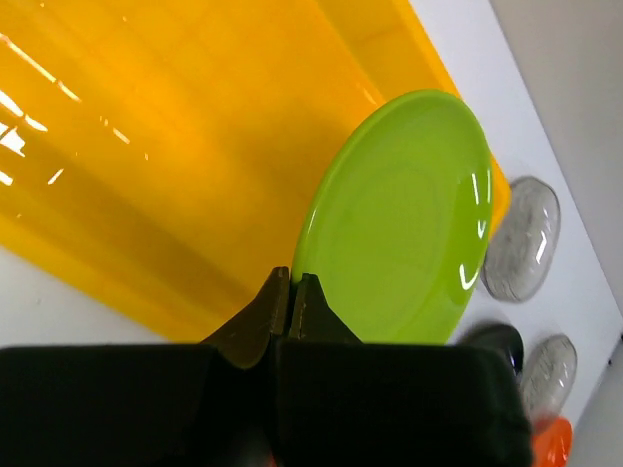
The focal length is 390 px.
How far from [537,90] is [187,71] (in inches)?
14.51

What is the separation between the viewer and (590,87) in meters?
0.378

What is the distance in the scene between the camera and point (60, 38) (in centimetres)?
20.2

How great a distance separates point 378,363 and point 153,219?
23.4 cm

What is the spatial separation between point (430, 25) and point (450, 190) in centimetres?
20.5

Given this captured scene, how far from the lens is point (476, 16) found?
363mm

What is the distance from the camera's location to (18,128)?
0.654 ft

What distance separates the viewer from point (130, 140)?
22.8 centimetres

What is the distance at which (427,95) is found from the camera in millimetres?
158

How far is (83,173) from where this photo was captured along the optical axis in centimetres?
21.8

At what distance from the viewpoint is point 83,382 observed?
3.2 centimetres

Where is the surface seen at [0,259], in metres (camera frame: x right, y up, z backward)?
(-0.165, -0.014, -0.206)

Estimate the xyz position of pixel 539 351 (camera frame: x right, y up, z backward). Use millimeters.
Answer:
(316, -163, -538)

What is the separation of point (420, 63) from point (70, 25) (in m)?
0.210

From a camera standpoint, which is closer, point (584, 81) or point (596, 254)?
point (584, 81)

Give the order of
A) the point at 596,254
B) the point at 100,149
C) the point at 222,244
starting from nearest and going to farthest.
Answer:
1. the point at 100,149
2. the point at 222,244
3. the point at 596,254

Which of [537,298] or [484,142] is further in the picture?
[537,298]

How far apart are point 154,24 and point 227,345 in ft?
0.710

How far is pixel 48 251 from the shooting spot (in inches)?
6.59

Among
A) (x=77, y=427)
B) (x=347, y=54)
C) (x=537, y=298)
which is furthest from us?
(x=537, y=298)

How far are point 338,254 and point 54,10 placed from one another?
0.190 meters

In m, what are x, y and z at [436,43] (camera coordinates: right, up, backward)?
(0.110, 0.167, -0.343)

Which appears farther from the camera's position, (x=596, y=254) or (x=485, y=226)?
(x=596, y=254)
